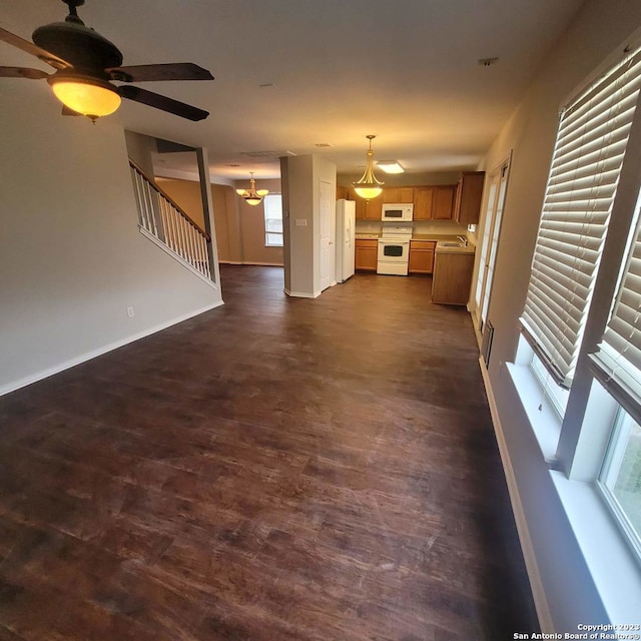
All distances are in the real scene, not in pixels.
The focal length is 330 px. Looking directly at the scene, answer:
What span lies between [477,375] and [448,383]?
39 cm

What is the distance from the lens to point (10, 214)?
2.89 meters

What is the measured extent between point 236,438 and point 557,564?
1.87 meters

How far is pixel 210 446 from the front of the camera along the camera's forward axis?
7.47 ft

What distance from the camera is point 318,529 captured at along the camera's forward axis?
167 cm

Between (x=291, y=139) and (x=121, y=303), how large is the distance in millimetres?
3068

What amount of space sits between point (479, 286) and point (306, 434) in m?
3.56

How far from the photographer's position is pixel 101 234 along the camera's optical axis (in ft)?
12.1

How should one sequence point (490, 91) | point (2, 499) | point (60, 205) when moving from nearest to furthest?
point (2, 499) → point (490, 91) → point (60, 205)

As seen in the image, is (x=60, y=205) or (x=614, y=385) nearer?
(x=614, y=385)

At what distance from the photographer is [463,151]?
533 cm

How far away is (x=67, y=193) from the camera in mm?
3318

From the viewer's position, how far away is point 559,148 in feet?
5.73

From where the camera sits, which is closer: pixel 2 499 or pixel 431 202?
pixel 2 499

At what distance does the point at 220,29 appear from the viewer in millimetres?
1869

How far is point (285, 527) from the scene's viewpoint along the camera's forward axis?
1.68m

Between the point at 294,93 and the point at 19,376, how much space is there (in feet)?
11.7

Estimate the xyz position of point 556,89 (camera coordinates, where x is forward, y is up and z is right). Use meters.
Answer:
(1.90, 1.33, 1.36)

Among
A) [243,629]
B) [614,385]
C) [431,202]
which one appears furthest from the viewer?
[431,202]

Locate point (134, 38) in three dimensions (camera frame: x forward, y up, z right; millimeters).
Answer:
(1997, 1709, -1126)

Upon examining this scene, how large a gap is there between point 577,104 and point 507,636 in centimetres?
226

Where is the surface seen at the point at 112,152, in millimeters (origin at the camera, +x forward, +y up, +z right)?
(3738, 1903, -2358)

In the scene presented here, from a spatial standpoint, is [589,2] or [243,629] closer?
[243,629]
